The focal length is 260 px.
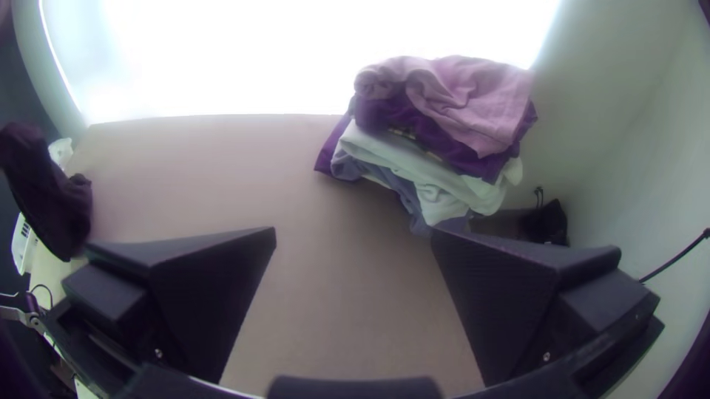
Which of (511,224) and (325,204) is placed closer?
(325,204)

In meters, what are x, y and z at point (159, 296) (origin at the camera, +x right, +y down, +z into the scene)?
(-0.045, 0.029, 0.040)

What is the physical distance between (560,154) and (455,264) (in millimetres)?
1274

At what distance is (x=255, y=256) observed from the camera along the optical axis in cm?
8.7

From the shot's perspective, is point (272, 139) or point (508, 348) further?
point (272, 139)

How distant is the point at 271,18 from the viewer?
0.54 meters

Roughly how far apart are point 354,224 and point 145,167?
1.707 ft

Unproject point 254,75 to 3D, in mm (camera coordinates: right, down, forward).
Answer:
(-302, -279, 677)

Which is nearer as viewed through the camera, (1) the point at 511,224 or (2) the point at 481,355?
(2) the point at 481,355

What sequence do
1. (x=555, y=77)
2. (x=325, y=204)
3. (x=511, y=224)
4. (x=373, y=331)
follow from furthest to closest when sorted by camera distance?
(x=511, y=224) > (x=555, y=77) > (x=325, y=204) > (x=373, y=331)

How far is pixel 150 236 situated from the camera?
36.7cm

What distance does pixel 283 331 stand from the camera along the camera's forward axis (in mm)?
313

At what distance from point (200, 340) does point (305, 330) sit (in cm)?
33.1

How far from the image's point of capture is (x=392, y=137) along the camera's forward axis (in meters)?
0.36

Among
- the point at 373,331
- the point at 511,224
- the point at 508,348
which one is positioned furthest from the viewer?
the point at 511,224

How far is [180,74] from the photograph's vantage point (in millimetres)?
638

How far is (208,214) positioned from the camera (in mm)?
416

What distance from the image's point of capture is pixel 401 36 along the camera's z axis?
594 millimetres

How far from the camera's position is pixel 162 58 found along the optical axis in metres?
0.57

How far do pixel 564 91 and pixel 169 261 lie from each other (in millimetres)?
1066

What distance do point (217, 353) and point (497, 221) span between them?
1.55m

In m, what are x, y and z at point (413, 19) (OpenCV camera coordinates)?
(0.146, -0.379, 0.550)

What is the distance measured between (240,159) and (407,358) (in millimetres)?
489
